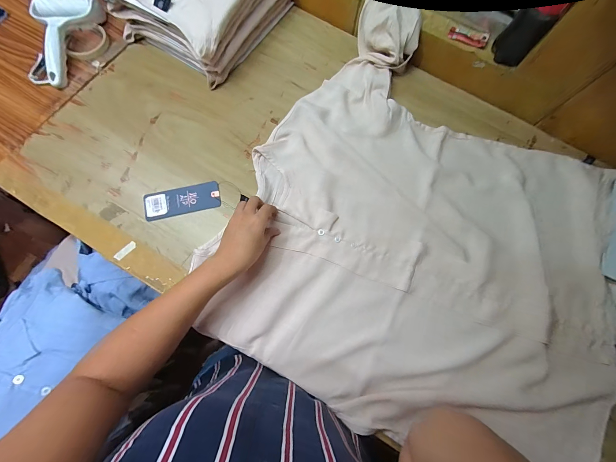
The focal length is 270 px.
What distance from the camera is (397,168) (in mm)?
467

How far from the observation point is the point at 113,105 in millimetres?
477

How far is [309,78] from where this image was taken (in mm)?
520

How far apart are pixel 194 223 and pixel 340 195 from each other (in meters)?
0.243

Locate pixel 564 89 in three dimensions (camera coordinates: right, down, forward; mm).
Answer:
(420, -232, 438)

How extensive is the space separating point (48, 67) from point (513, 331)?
0.892m

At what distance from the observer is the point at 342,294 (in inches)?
16.08

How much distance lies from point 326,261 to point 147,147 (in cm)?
36.6

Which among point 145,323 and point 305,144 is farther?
point 305,144

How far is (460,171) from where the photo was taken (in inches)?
18.74

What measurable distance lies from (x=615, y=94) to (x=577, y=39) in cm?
22.4

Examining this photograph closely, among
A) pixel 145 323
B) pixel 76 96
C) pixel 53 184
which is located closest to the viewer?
pixel 145 323

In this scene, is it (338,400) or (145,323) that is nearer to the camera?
(145,323)

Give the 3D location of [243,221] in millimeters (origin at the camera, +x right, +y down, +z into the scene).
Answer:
(-89, -13, 365)

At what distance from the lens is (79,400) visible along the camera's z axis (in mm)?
240

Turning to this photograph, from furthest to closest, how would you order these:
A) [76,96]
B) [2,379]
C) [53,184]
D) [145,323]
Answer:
[76,96] > [53,184] > [2,379] > [145,323]

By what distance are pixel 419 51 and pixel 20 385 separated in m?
0.824

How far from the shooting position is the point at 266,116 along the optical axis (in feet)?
1.618

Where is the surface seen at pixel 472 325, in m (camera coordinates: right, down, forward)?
(0.250, 0.143, 0.404)

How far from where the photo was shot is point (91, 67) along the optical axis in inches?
19.98

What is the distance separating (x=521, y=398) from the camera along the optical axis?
0.372m

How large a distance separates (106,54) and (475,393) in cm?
85.6

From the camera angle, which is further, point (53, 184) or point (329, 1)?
point (329, 1)
